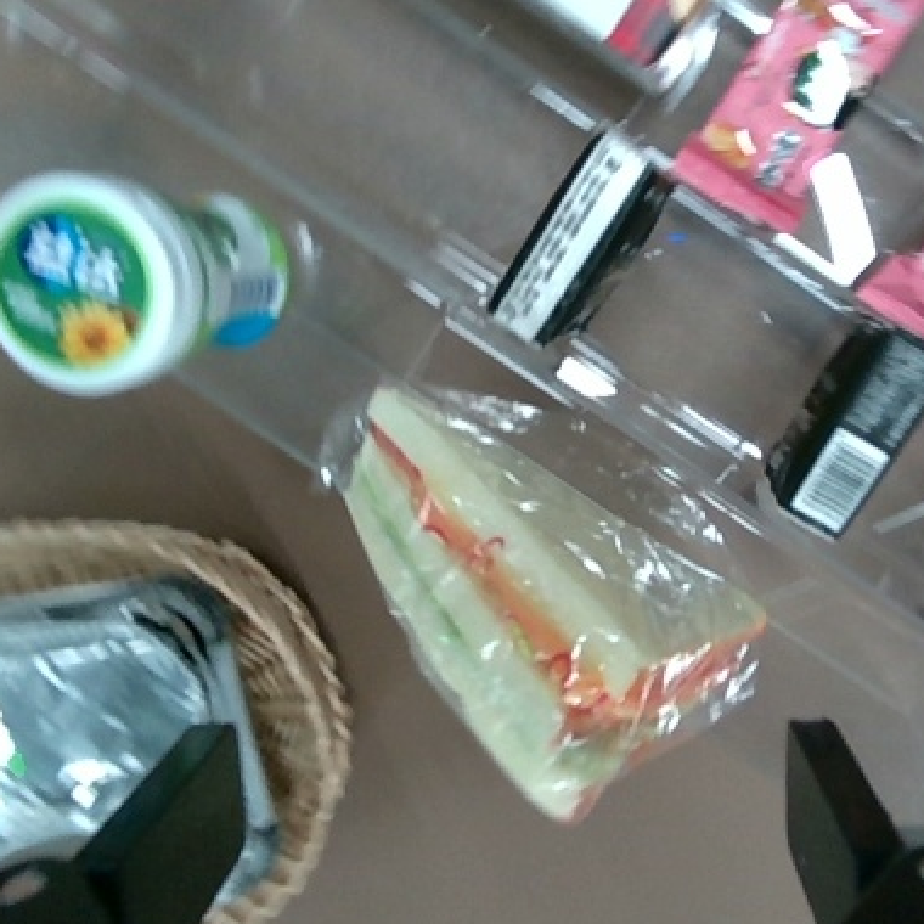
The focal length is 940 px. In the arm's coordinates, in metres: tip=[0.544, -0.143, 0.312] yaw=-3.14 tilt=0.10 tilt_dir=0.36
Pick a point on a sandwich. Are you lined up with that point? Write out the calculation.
Sandwich: pixel (550, 604)
Going straight down, the gripper lands at: (627, 413)
Gap right in the picture: about -0.008 m
Gap up in the picture: about -0.013 m
Picture right, in the arm's axes = (cos(yaw), sin(yaw)) = (cos(-3.14), sin(-3.14)) = (-1.000, -0.002)
Picture up, in the arm's axes = (-sin(yaw), cos(yaw)) = (0.002, -1.000)
Move = gap right * picture right + gap up * picture up = -0.008 * (-1.000, -0.002) + (-0.013) * (0.002, -1.000) = (0.008, 0.013) m
Goal = tip + move = (0.544, -0.143) + (0.008, 0.013) = (0.552, -0.130) m
Distance to move = sqrt(0.008^2 + 0.013^2) = 0.015 m
Lined up (within 0.02 m)? 0.015 < 0.02, so yes
